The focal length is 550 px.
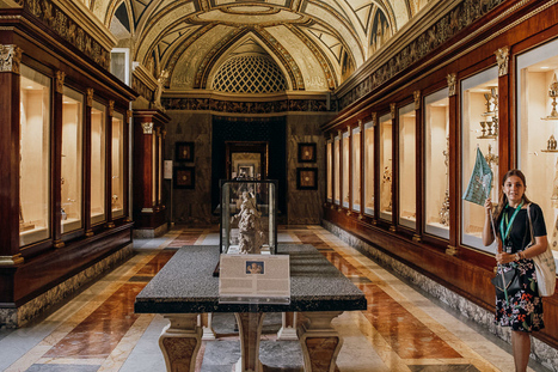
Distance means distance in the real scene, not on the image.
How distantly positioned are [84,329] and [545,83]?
18.9ft

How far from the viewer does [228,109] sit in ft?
71.2

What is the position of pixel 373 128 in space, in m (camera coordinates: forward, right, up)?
(13.01, 2.22, 1.35)

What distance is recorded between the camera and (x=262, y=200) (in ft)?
13.7

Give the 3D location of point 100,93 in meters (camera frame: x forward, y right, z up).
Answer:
(10.20, -3.31, 1.71)

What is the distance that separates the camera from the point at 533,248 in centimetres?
424

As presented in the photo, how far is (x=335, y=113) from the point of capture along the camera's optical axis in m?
20.8

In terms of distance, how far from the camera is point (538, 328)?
4329 millimetres

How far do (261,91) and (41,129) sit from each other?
15119 millimetres

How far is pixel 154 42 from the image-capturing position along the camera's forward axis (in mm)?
17006

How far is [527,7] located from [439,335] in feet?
11.8

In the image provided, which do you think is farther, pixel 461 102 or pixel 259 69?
pixel 259 69

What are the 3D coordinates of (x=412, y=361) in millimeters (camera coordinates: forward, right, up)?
(5271, 1268, -1665)

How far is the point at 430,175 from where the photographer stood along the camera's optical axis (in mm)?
9108

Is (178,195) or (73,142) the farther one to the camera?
(178,195)

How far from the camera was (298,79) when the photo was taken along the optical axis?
21.0m

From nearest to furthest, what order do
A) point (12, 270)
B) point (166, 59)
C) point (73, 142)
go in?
point (12, 270) < point (73, 142) < point (166, 59)

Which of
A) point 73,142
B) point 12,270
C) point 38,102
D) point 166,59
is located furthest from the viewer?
point 166,59

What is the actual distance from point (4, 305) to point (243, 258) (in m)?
4.10

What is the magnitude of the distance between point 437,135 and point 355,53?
847 centimetres

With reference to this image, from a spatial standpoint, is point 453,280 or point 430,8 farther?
point 430,8

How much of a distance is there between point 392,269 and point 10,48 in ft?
25.1

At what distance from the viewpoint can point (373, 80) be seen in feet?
49.0
